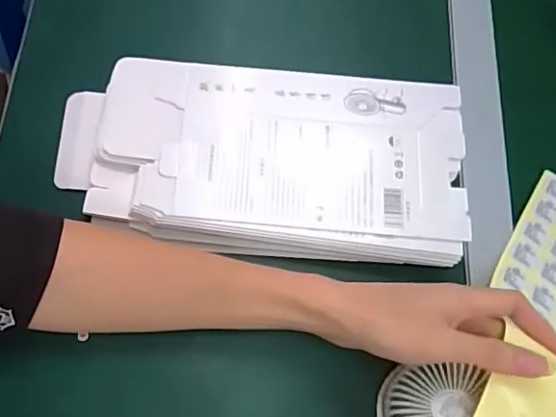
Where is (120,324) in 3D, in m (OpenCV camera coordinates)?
(-0.113, 0.083, 0.372)

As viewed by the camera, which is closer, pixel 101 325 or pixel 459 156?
pixel 101 325

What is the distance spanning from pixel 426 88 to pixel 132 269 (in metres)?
0.288

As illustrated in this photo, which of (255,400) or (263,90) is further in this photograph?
(263,90)

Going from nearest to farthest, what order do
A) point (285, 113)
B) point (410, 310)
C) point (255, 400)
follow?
point (410, 310) < point (255, 400) < point (285, 113)

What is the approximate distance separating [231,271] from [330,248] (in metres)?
0.096

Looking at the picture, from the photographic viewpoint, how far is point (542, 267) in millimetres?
467

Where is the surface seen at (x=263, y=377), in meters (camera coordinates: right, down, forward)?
(-0.012, 0.126, 0.399)

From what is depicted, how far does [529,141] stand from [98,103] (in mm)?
385

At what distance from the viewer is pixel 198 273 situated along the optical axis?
1.186ft

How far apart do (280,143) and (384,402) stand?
0.689 feet

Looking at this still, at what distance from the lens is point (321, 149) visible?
44.4cm

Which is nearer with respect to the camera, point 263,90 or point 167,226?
point 167,226

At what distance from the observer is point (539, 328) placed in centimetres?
38.5

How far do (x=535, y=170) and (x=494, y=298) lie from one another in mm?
182

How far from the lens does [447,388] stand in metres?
0.372

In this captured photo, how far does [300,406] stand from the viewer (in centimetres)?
39.4

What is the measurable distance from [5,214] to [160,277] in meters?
0.110

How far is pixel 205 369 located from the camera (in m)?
0.399

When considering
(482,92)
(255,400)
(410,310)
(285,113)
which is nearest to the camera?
(410,310)

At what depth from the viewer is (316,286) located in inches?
14.51

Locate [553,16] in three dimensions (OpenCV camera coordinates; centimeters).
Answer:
(25.7, -18.1, 54.9)

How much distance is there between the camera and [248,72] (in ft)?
1.490
